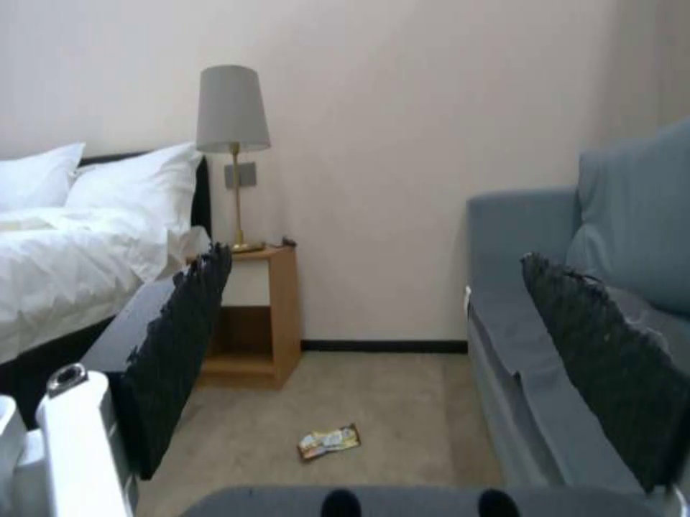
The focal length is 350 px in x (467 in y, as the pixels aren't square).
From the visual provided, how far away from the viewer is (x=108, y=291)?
44.13 inches

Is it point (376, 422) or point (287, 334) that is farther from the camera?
point (287, 334)

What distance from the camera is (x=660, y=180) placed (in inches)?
38.81

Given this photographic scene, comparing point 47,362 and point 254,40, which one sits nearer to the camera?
point 47,362

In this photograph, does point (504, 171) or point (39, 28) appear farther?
point (39, 28)

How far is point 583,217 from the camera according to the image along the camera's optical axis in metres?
1.315

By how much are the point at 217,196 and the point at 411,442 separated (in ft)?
4.434

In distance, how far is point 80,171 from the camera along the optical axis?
185.2 centimetres

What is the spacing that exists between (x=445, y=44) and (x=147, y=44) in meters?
1.516

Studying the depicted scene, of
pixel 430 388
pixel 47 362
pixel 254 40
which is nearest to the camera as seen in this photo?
pixel 47 362

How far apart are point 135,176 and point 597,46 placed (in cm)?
208.6

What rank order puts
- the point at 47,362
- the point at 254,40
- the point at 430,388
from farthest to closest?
the point at 254,40
the point at 430,388
the point at 47,362

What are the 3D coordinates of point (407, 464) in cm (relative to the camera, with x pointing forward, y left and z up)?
(101.6, -18.0, -44.9)

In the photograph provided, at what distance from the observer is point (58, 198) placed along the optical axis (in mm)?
1719

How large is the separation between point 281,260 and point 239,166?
538 mm

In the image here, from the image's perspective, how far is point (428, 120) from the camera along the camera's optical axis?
1618 millimetres

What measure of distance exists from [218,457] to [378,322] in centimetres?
89.3

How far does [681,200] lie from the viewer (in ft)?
3.026

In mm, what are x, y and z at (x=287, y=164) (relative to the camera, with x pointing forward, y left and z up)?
(1778, 295, 362)

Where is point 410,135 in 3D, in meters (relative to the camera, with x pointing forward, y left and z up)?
(1.642, -0.307, 0.438)

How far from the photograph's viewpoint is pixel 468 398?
1.316m

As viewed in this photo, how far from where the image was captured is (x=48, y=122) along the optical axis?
199.7 centimetres

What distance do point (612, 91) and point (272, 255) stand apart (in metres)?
1.501
